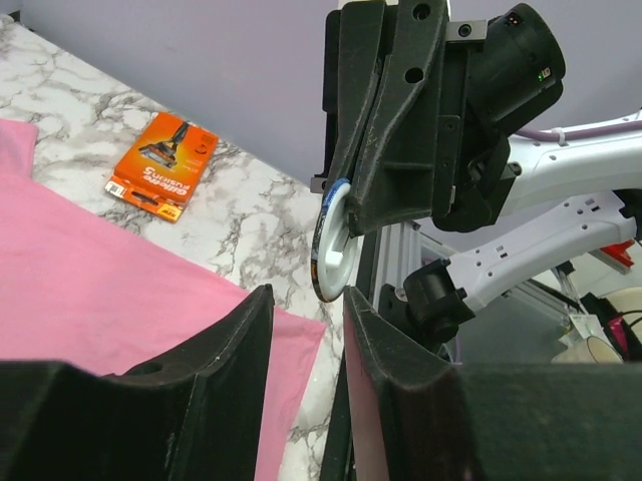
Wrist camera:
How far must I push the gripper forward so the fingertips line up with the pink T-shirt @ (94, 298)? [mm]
That'd be 141 mm.
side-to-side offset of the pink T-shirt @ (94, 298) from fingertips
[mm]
237 mm to the left or so.
